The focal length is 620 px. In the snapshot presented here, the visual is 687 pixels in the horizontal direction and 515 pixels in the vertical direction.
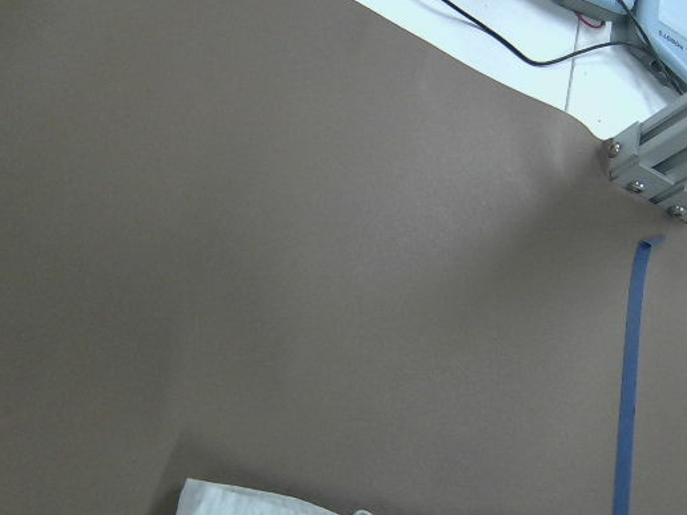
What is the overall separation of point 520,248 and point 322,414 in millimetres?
144

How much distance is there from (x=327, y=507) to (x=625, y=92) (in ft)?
1.671

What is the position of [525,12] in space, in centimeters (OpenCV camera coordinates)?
(17.0, -22.9, 57.3)

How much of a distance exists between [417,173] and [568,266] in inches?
3.89

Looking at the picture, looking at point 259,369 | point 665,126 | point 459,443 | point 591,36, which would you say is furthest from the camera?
point 591,36

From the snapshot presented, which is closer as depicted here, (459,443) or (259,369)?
(259,369)

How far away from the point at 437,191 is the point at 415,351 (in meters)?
0.087

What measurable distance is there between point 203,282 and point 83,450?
77 millimetres

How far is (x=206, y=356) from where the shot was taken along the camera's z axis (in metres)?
0.246

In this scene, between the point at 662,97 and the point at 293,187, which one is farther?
the point at 662,97

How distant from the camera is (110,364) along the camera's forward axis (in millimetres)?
232

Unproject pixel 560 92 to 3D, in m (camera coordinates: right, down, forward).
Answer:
(0.195, -0.149, 0.552)

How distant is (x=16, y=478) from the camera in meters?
0.208

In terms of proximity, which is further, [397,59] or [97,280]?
[397,59]

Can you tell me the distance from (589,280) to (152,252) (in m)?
0.230

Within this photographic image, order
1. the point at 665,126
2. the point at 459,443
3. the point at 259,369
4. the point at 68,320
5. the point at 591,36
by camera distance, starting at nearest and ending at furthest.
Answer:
the point at 68,320 → the point at 259,369 → the point at 459,443 → the point at 665,126 → the point at 591,36

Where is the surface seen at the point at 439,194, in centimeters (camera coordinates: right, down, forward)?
(5.0, -3.3, 32.0)

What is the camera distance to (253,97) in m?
0.298

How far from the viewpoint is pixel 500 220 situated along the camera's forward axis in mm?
330

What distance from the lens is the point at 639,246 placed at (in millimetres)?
363

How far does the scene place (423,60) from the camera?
35.0 centimetres

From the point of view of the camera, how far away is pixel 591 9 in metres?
0.590

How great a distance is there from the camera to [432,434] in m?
0.271
